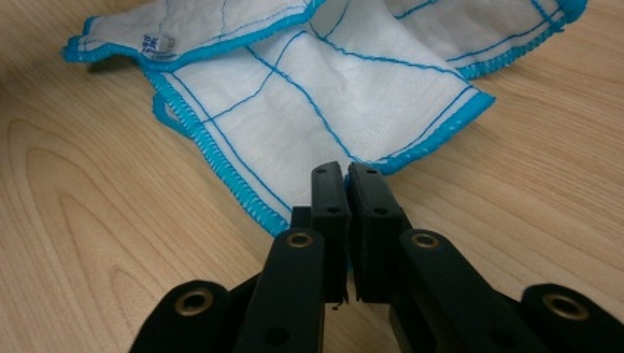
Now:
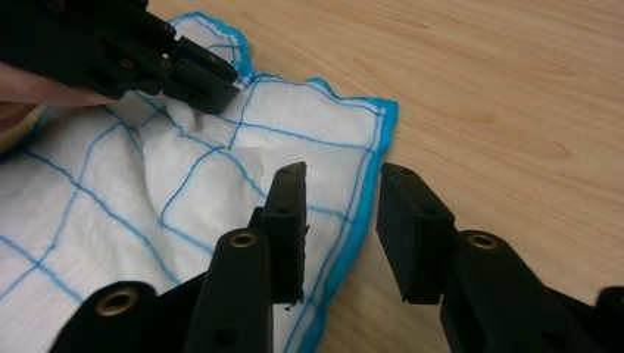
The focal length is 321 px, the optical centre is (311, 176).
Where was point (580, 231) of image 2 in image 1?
out of view
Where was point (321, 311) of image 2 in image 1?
hidden
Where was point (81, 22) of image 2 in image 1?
out of view
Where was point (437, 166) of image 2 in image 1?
[592, 134]
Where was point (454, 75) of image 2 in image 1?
[590, 34]
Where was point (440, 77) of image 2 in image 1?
[574, 35]
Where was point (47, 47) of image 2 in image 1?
out of view
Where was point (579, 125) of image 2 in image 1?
out of view
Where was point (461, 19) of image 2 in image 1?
out of view
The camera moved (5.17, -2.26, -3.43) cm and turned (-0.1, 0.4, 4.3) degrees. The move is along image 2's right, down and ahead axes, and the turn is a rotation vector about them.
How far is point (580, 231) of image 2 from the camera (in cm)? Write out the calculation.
In image 1: out of view, so can't triangulate
Depth ≈ 14.7 cm
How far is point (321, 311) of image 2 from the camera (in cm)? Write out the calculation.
In image 1: hidden, so can't triangulate
Depth ≈ 14.0 cm
